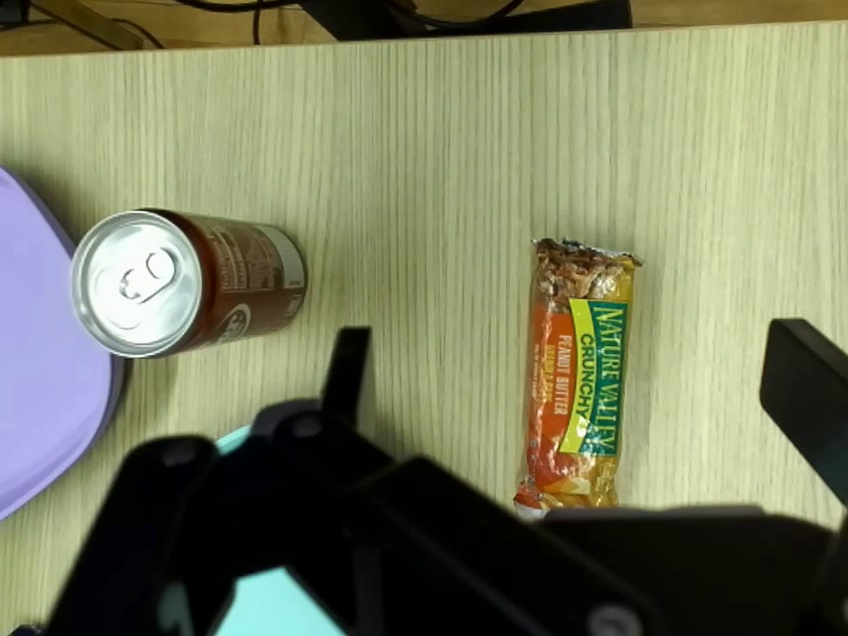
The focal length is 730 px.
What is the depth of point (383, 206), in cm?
35.5
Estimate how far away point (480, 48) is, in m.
0.345
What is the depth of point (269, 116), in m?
0.367
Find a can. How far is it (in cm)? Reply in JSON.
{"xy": [190, 279], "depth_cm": 26.4}
